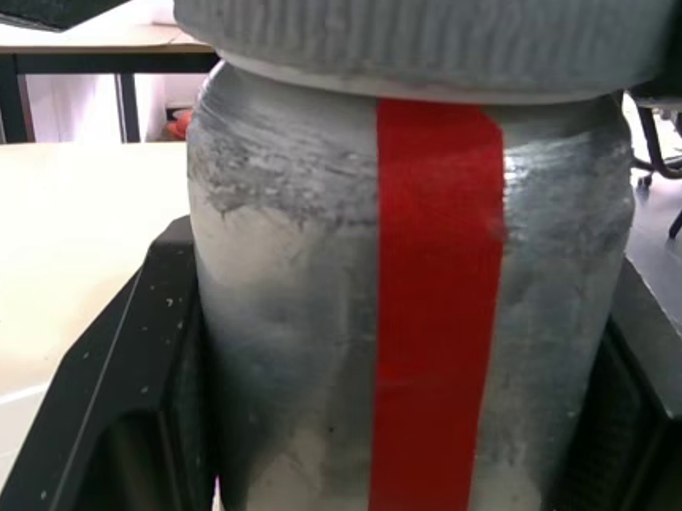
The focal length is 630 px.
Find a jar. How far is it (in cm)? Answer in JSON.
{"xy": [436, 324], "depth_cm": 5.6}
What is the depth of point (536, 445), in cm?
6.3
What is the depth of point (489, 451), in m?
0.061
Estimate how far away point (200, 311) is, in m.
0.068
